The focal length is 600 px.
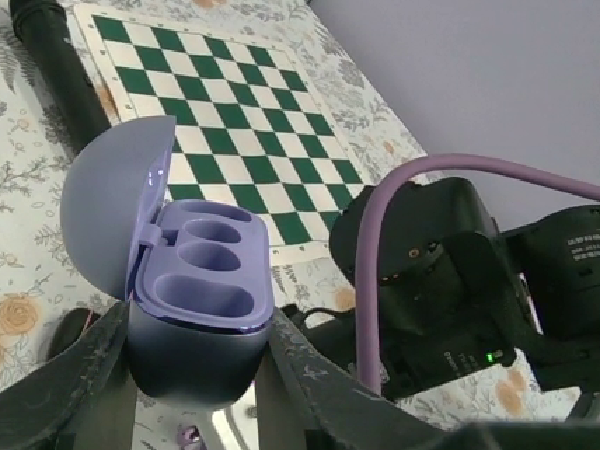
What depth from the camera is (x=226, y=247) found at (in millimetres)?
121

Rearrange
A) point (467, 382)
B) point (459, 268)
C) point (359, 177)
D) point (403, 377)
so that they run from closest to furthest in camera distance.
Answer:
point (459, 268), point (403, 377), point (467, 382), point (359, 177)

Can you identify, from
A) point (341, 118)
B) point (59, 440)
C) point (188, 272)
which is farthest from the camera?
point (341, 118)

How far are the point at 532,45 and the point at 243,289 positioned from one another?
849 millimetres

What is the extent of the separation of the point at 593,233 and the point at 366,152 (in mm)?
518

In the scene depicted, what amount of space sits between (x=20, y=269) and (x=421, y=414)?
0.388 metres

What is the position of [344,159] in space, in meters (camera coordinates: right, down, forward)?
(0.051, -0.081, 0.771)

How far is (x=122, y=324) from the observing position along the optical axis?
120 millimetres

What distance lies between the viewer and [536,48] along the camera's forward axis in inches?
33.78

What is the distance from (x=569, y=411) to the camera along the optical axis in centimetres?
76.2

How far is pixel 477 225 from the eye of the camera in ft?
0.894

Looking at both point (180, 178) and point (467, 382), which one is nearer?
point (180, 178)

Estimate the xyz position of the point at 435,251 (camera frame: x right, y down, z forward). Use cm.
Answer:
(5.7, 1.2, 27.5)

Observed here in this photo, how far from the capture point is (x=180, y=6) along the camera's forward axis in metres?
0.739

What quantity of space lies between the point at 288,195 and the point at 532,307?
36.7 cm

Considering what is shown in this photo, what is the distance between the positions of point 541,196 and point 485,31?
9.45 inches

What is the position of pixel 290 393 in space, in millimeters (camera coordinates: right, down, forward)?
(-2, 25, 90)

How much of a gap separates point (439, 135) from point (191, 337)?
2.911 ft

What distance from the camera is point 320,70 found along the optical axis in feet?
2.869

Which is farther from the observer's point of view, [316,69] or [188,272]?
[316,69]

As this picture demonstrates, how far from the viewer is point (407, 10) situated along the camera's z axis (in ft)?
3.063

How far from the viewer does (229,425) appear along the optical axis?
26.8 centimetres

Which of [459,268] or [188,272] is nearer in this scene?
[188,272]
